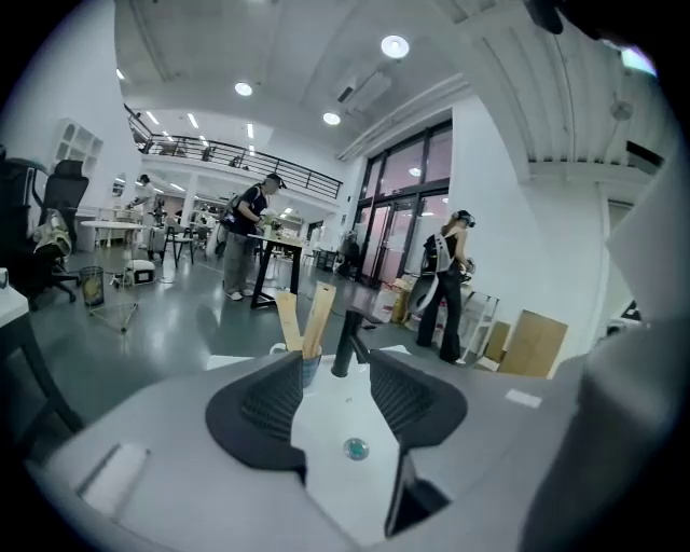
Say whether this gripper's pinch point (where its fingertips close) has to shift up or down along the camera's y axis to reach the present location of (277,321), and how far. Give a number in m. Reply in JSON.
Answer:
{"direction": "down", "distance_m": 0.411}

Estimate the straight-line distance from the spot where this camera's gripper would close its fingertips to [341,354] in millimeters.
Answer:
282

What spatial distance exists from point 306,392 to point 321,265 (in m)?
5.917

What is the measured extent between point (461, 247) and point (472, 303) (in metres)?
0.737

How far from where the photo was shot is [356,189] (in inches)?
212.63

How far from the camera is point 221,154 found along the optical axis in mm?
4373

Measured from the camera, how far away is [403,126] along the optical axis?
11.239ft

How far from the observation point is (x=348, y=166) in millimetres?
6041

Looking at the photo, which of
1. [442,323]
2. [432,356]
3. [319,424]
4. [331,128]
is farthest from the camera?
[331,128]

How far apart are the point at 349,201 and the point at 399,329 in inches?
190.74

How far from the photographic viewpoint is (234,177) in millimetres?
4486

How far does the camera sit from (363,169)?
5348 millimetres

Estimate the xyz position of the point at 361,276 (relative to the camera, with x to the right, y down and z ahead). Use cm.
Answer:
(63.2, 9.7, 490.8)

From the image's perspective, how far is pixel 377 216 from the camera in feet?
15.211

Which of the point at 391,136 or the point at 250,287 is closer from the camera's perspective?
the point at 250,287

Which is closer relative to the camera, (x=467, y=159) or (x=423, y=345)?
(x=423, y=345)

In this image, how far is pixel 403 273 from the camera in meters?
3.543

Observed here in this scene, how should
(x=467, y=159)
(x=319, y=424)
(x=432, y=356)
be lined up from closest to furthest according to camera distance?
(x=319, y=424)
(x=432, y=356)
(x=467, y=159)

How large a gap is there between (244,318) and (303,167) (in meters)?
6.069

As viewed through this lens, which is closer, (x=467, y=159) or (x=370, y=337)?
(x=370, y=337)

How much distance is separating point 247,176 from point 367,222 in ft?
14.302

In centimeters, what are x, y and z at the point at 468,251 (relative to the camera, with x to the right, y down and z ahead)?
(189.8, -32.2, 205.3)

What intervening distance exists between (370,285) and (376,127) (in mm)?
4848

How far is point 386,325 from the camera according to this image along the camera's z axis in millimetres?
2104

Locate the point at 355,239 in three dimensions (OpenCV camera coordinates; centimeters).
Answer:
(44.4, -104.2, 497.1)

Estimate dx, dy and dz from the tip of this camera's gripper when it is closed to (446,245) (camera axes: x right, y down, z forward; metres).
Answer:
(1.047, -0.334, 1.333)

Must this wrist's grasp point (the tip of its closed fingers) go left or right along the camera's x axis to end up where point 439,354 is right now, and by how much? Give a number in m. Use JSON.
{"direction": "right", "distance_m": 1.075}
